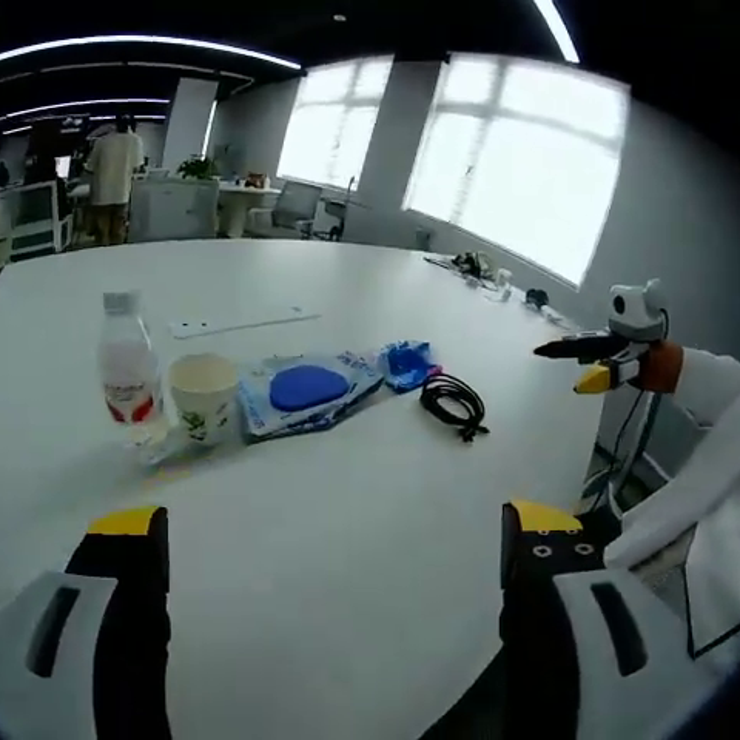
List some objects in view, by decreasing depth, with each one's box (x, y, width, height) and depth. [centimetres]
- office chair: [245, 180, 77, 59]; 289.6 cm
- green potted plant: [177, 157, 40, 22]; 285.3 cm
- office chair: [128, 177, 91, 67]; 130.2 cm
- black coiled cable: [419, 373, 70, 69]; 49.8 cm
- blue wet wipes pack: [237, 352, 147, 89]; 39.2 cm
- paper cup: [168, 353, 69, 93]; 29.8 cm
- clear plastic bottle: [99, 291, 69, 173]; 21.1 cm

